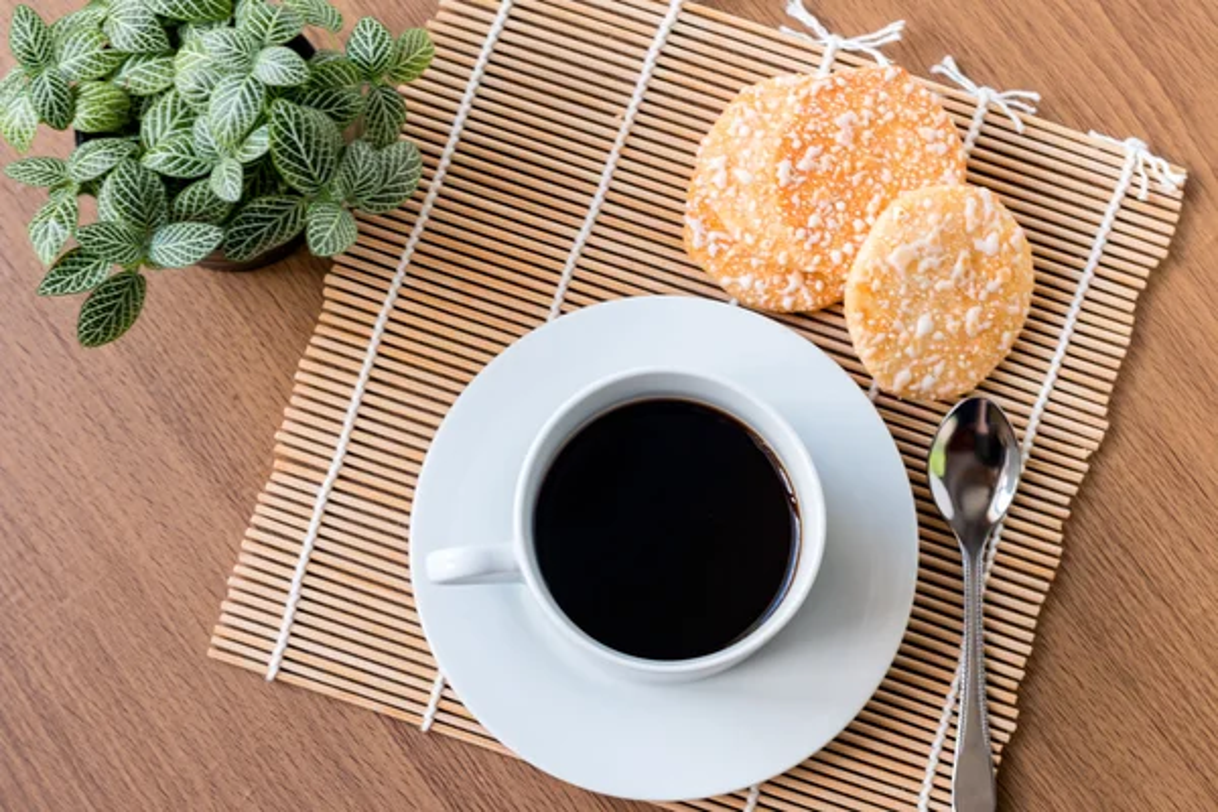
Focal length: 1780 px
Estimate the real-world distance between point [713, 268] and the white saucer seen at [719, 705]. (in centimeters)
Roughly 13.4 centimeters
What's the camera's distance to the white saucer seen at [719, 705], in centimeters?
Roughly 51.9 centimeters
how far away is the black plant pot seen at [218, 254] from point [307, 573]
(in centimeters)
Roughly 10.4 centimeters
